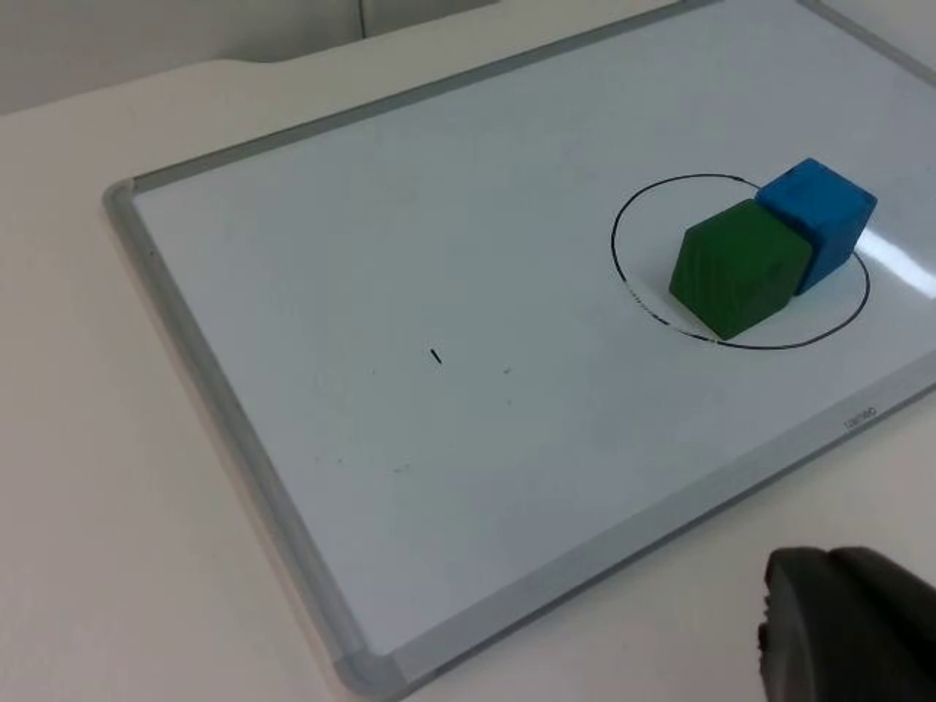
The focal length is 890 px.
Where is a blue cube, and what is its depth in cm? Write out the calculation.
Pixel: (816, 204)
Edge pixels: (788, 171), (846, 260)
Span in the image = sqrt((846 - 788)**2 + (260 - 171)**2) = 106 px
True span ~ 6.5 cm
Distance from the camera = focal length * true span / span in the image = 890 * 6.5 / 106 = 54.6 cm
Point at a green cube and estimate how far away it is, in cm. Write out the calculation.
Pixel: (742, 262)
Edge pixels: (695, 313), (779, 221)
Span in the image = sqrt((779 - 695)**2 + (313 - 221)**2) = 125 px
True span ~ 6.7 cm
Distance from the camera = focal length * true span / span in the image = 890 * 6.7 / 125 = 47.7 cm
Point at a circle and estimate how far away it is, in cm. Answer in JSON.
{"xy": [853, 313], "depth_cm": 52.7}
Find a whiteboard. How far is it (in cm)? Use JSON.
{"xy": [465, 424], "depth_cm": 47.3}
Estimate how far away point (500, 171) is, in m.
0.611
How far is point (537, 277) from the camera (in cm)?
54.4
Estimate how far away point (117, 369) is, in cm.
50.0
